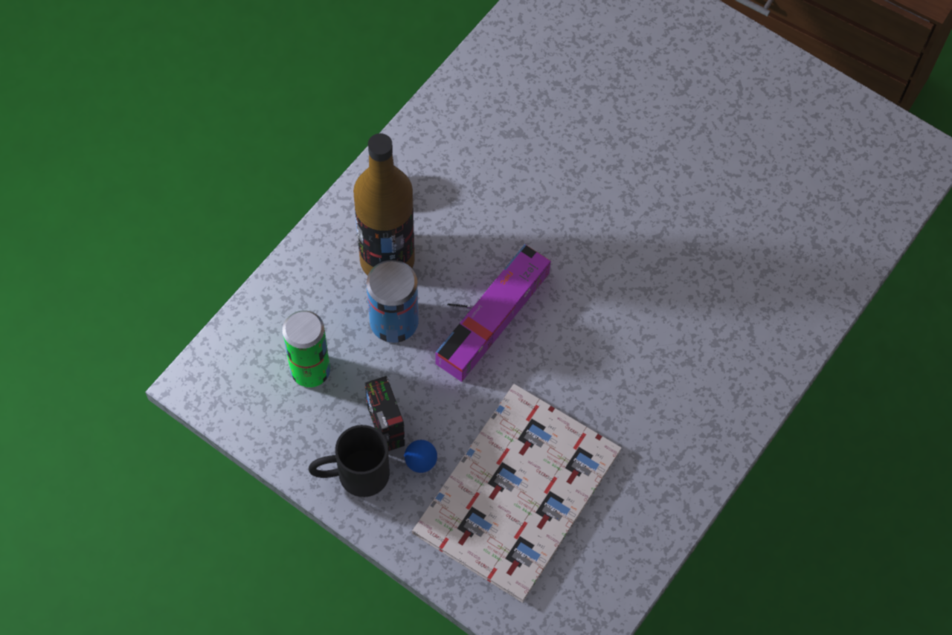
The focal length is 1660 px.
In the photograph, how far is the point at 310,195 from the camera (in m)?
3.049

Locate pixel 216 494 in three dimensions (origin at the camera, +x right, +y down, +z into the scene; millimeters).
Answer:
(-436, 297, 2797)

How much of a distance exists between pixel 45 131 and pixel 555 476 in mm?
1422

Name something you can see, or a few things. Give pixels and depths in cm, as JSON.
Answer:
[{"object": "box", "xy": [385, 412], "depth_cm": 210.5}, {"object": "can", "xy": [306, 348], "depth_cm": 209.3}]

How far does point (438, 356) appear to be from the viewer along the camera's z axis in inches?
86.48

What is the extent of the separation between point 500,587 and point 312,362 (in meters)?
0.374

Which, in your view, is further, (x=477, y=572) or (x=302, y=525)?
(x=302, y=525)

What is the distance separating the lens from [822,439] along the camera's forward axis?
9.385ft

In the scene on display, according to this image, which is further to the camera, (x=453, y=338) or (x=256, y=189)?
(x=256, y=189)

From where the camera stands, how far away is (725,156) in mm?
2377

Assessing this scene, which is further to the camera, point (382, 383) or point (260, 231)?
point (260, 231)

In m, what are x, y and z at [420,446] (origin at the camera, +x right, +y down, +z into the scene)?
(-0.071, 0.165, 2.131)

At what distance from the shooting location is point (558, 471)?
7.056ft

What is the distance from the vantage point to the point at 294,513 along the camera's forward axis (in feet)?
9.137

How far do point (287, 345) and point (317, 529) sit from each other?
74.0cm

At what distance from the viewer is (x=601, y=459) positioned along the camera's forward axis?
215.9 cm

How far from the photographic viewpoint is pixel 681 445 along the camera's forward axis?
7.166 ft

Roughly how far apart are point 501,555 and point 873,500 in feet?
3.149
